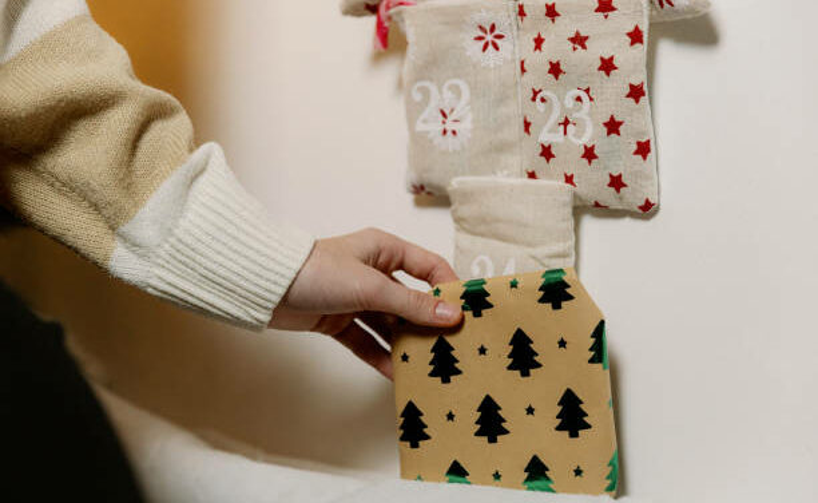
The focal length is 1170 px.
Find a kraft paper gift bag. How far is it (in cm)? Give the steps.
Position in the image: (511, 389)
Edge pixels: (396, 400), (610, 381)
Size in the image = sqrt((610 - 396)^2 + (400 - 381)^2) = 215 px
True size ≈ 16.0 cm
Distance from the camera = focal length * true size / size in the image = 1170 * 16.0 / 215 = 87.1 cm
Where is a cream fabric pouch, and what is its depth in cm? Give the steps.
Position in the image: (511, 226)
Edge pixels: (455, 225), (572, 226)
Size in the image = sqrt((572 - 455)^2 + (226 - 225)^2) = 117 px
True size ≈ 9.2 cm
Distance from the camera = focal length * true size / size in the image = 1170 * 9.2 / 117 = 92.0 cm
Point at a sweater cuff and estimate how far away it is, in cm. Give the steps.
Position in the image: (209, 246)
Edge pixels: (137, 214), (292, 281)
Size in the image = sqrt((292 - 137)^2 + (281 - 214)^2) = 169 px
True size ≈ 12.4 cm
Distance from the camera = focal length * true size / size in the image = 1170 * 12.4 / 169 = 85.8 cm
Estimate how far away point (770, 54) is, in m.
0.824
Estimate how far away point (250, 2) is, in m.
1.108
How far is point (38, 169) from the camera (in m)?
0.858
